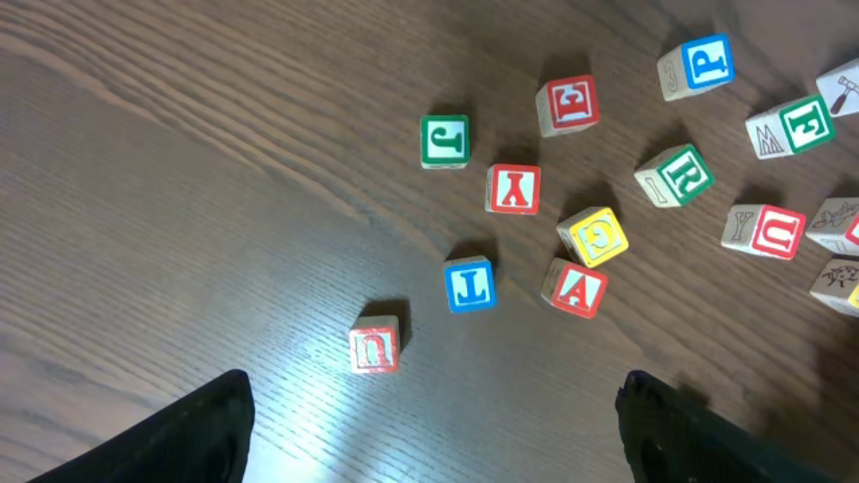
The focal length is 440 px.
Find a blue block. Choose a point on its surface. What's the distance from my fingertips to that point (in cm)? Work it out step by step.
Where the fingertips would meet: at (428, 396), depth ≈ 9.5 cm
Blue block: at (705, 52), depth ≈ 26.9 cm
Forward = object depth - fingertip depth = 26.9 - 9.5 = 17.4 cm
Right of the fingertips ≈ 17.1 cm
Down from the fingertips ≈ -15.2 cm
Total distance = √(forward² + right² + down²) = √(17.4² + 17.1² + (-15.2)²) = 28.7 cm
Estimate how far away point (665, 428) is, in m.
0.077
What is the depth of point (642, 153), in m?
0.303
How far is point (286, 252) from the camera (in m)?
0.307
